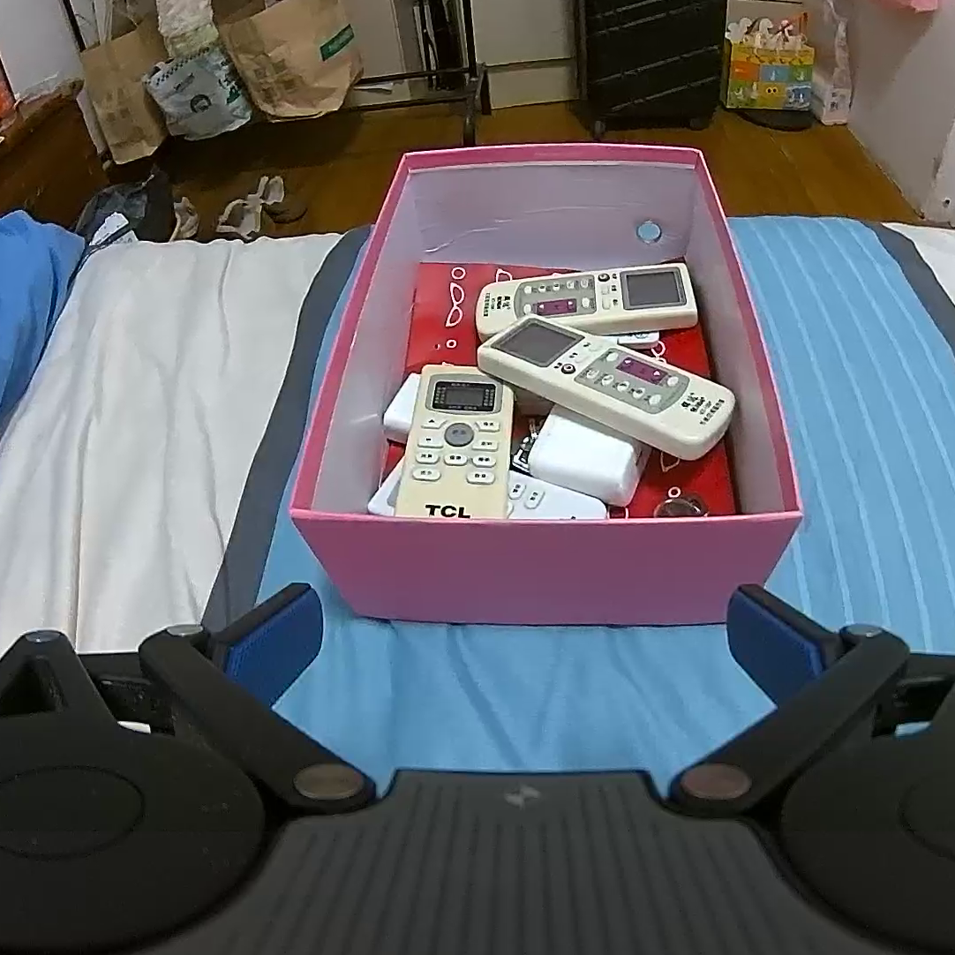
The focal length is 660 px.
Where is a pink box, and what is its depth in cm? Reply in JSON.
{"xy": [536, 205], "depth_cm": 46.0}
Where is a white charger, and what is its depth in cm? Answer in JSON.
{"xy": [580, 455], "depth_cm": 35.5}
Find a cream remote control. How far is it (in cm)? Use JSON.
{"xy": [658, 404], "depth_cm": 33.7}
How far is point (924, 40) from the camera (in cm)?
111.7
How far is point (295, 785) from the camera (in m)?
0.058
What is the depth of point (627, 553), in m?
0.266
